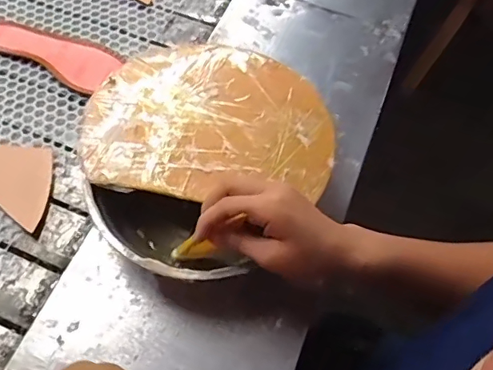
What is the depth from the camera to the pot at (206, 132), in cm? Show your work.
Edges: (79, 131), (335, 129)
Real size across the view ≈ 26.3 cm
Apparent size = sqrt((335 - 79)^2 + (131 - 129)^2) = 256 px
Focal length ≈ 500 px
Depth = focal length * real size / apparent size = 500 * 26.3 / 256 = 51.4 cm
